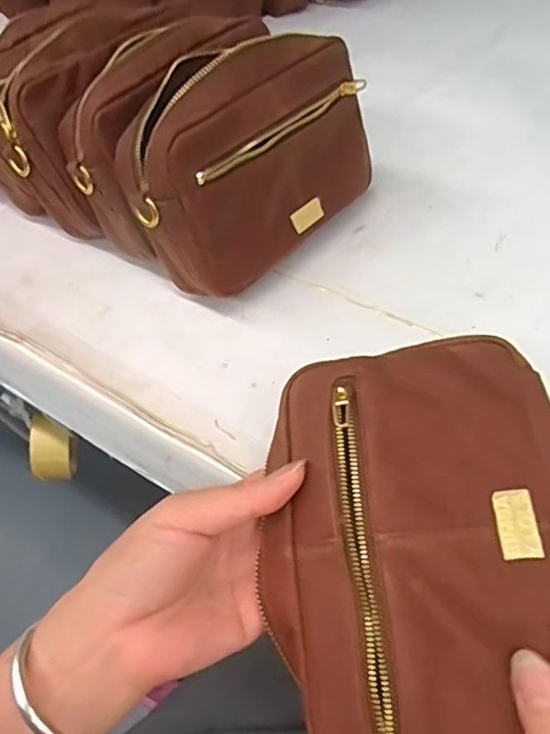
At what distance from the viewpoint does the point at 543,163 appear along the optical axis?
1.667ft

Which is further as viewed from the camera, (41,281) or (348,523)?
(41,281)

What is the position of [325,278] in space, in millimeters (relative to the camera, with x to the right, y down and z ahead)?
(37, -66, 431)

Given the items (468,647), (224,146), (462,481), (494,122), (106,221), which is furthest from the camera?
(494,122)

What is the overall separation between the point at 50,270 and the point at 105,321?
0.283ft

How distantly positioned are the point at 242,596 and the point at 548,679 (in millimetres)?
132

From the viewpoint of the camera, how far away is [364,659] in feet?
0.766

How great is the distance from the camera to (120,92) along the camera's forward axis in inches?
15.57

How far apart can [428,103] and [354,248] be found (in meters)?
0.238

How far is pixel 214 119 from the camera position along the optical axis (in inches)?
14.01

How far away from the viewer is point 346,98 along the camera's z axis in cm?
42.9

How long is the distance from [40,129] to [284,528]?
341 mm

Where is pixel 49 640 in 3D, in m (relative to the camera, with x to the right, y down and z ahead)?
(-0.098, 0.119, 0.251)

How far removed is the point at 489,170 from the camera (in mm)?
510

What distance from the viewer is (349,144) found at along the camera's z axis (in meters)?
0.433

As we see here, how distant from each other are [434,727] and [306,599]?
6.7cm

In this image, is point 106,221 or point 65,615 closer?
point 65,615

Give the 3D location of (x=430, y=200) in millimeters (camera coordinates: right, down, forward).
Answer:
(132, -142, 493)

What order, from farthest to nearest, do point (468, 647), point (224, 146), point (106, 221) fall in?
point (106, 221) → point (224, 146) → point (468, 647)

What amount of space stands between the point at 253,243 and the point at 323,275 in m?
0.063

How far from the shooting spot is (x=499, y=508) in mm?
245

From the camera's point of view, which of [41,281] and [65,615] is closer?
[65,615]

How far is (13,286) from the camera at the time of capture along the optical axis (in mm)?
458
